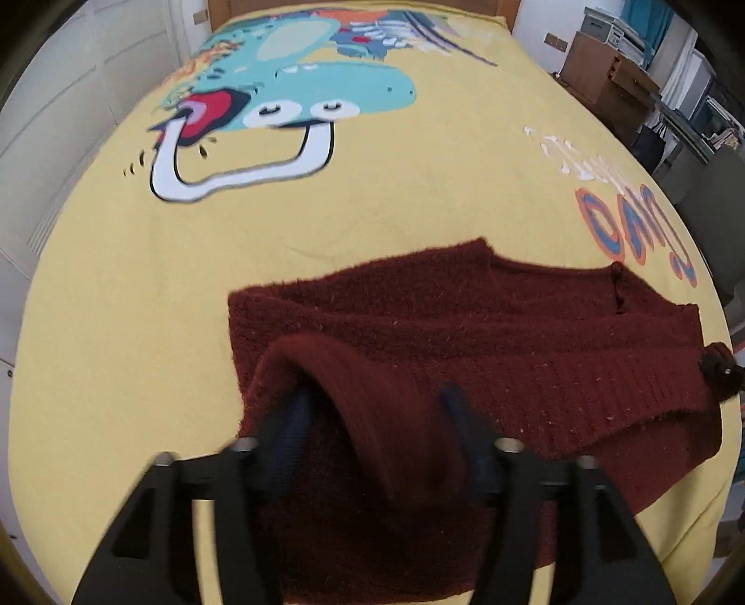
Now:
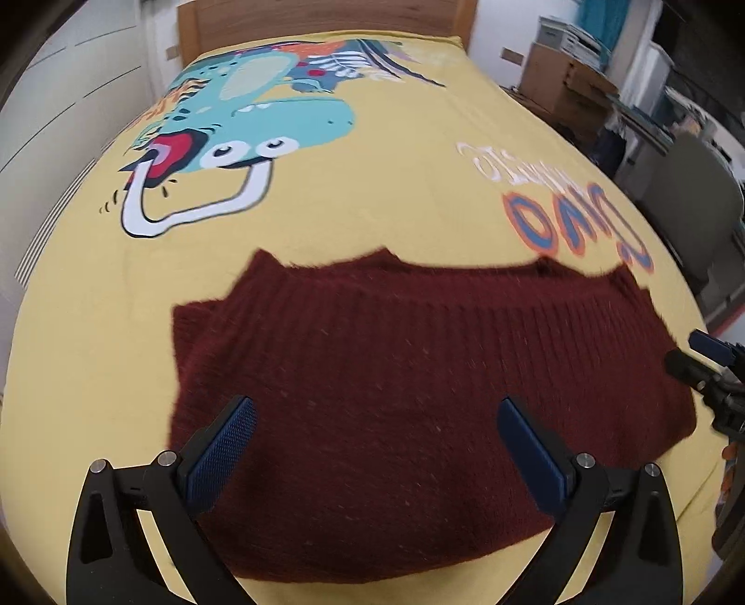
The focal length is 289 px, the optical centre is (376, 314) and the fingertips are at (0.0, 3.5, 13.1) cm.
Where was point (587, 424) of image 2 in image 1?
[648, 445]
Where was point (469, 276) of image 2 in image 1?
[556, 277]
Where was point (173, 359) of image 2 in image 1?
[231, 361]
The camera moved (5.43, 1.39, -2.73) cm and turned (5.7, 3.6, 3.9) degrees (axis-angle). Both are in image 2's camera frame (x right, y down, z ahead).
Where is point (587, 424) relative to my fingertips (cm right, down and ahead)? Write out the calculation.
In image 1: (648, 445)
Lens distortion: too large to triangulate
Depth by eye: about 17.9 cm
Right of the camera: about 17.6 cm
Down from the camera: about 9.2 cm
Offset = (right, down, depth) - fingertips = (17.6, 9.2, 17.9) - (0.0, 3.5, 13.1) = (17.6, 5.7, 4.8) cm
Between the fingers? no
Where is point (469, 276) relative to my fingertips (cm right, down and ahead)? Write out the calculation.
In image 1: (556, 277)
Lens distortion: too large to triangulate
Depth by eye: about 24.5 cm
Right of the camera: about 8.2 cm
Down from the camera: about -3.4 cm
Offset = (right, down, depth) - fingertips = (8.2, -3.4, 24.5) - (0.0, 3.5, 13.1) = (8.2, -6.9, 11.4) cm
Between the fingers? no
